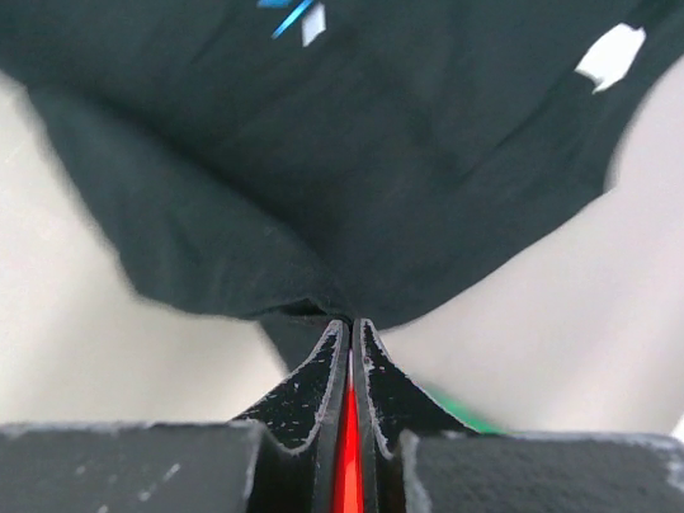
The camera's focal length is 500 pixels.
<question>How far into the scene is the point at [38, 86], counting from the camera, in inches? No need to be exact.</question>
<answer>11 in</answer>
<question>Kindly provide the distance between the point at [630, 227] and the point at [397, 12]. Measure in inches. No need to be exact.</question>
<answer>8 in</answer>
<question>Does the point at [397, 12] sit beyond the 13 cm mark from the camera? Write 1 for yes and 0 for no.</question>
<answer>1</answer>
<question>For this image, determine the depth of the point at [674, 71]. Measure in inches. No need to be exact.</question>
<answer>13 in</answer>
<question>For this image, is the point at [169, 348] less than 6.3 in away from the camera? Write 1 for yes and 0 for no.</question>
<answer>0</answer>
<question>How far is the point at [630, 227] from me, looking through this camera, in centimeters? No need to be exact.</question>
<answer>33 cm</answer>
